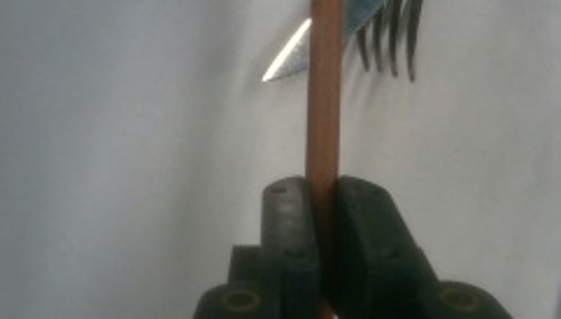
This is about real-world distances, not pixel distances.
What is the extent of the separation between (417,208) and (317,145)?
91 mm

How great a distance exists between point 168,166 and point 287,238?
85 millimetres

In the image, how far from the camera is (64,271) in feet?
0.484

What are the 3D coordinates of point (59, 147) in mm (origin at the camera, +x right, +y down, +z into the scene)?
(-65, -3, 148)

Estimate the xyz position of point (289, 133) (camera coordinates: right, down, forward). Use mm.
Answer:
(3, -8, 162)

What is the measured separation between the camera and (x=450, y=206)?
0.173m

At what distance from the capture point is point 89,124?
150mm

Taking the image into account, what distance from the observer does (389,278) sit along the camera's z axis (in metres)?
0.070

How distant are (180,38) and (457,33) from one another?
0.306ft

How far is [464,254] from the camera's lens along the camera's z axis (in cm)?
17.4

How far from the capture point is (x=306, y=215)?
84mm

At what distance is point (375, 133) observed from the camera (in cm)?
16.9

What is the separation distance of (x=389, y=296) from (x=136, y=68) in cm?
11.2

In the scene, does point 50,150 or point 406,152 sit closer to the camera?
point 50,150

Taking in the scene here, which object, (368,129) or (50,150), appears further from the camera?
(368,129)

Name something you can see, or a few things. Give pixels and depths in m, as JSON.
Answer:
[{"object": "thin reddish-brown chopstick", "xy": [322, 54], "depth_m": 0.089}]

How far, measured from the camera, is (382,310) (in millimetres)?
70

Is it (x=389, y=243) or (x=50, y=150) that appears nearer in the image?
(x=389, y=243)
